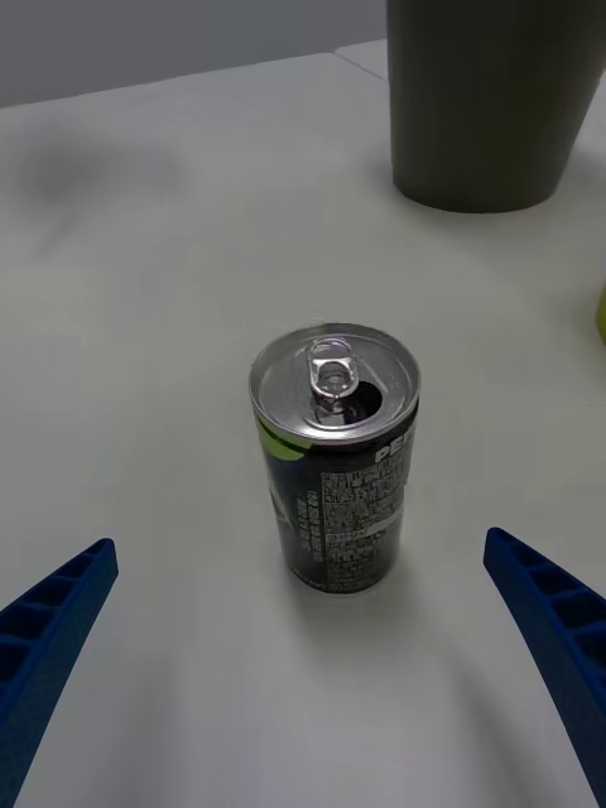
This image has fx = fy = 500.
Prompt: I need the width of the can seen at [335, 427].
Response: About 1.8 inches, judging by the image.

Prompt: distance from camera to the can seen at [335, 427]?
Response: Around 5.4 inches.

